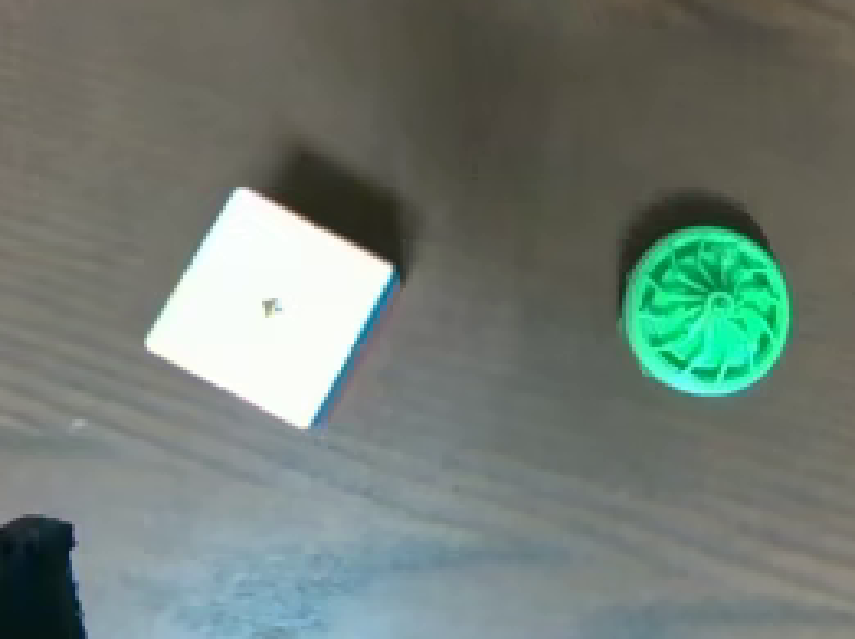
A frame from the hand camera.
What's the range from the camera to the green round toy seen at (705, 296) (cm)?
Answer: around 32.7 centimeters
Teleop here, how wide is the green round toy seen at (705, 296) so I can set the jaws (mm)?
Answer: around 52 millimeters
